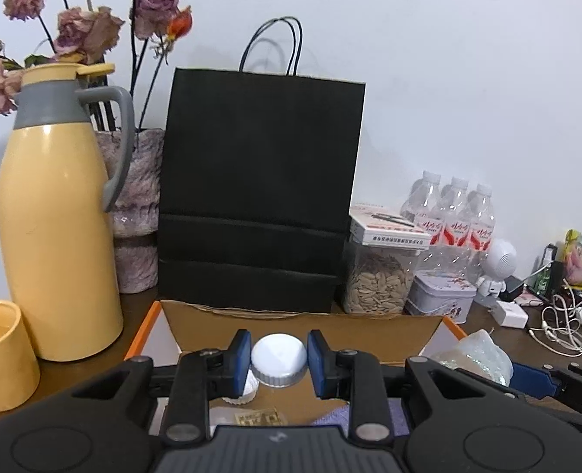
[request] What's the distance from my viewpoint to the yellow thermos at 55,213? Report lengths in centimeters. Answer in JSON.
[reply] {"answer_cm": 24.5}
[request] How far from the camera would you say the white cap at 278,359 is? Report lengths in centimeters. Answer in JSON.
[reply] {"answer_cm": 13.5}
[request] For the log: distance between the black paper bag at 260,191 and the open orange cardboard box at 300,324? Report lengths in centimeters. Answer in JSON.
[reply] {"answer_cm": 18.2}
